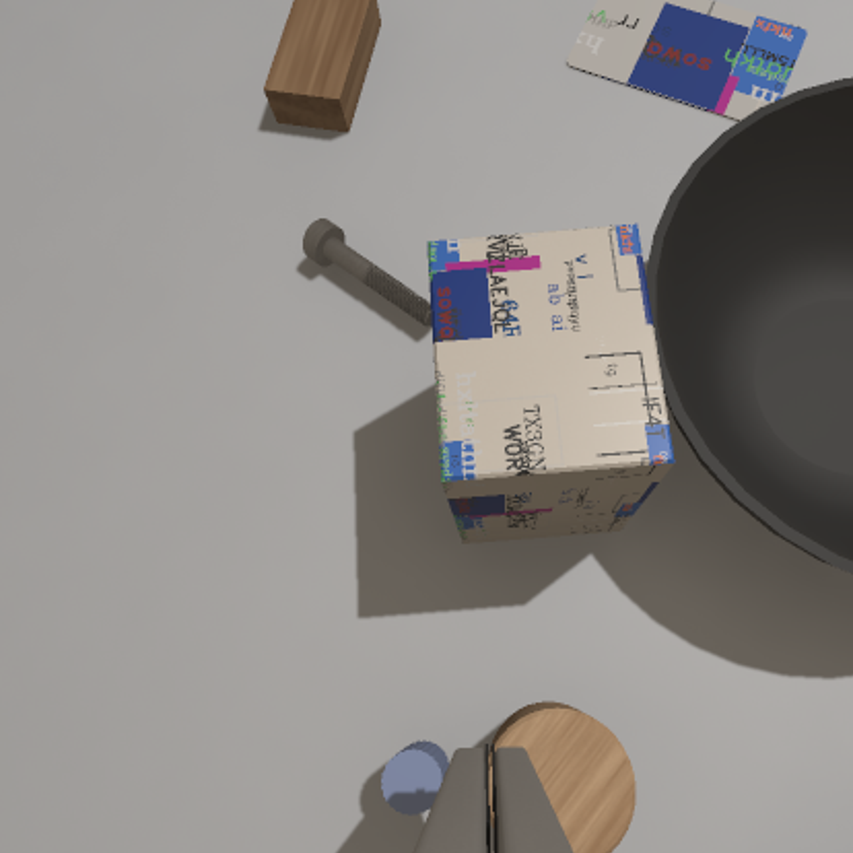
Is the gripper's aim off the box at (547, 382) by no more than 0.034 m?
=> No
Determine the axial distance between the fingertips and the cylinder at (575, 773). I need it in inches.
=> Around 0.7 in
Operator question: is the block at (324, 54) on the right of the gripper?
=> No
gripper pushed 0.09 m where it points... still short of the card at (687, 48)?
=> Yes
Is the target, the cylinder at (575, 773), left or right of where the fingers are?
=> Right
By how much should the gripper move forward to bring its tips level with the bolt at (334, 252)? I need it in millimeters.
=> Around 131 mm
